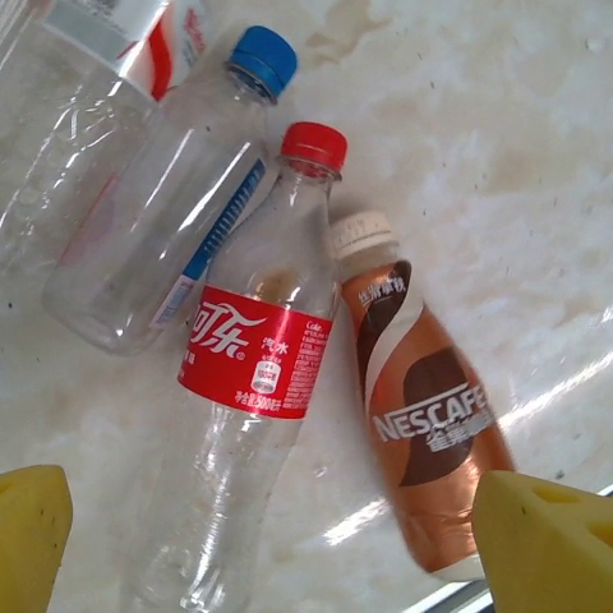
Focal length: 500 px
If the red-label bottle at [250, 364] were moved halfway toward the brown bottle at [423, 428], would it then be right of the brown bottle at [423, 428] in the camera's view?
no
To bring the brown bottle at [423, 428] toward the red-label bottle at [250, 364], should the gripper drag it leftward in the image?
yes
